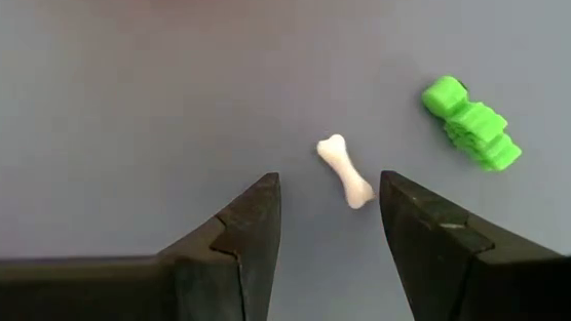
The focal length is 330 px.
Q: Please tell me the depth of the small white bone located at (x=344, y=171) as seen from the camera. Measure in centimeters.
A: Approx. 10.9 cm
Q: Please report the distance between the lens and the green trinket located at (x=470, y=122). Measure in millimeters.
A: Approx. 103 mm
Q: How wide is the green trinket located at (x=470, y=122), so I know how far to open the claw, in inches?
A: Approx. 0.7 in
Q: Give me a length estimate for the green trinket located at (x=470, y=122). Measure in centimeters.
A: Approx. 3.5 cm
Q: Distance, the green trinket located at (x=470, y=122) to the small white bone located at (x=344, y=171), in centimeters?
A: Approx. 4.2 cm
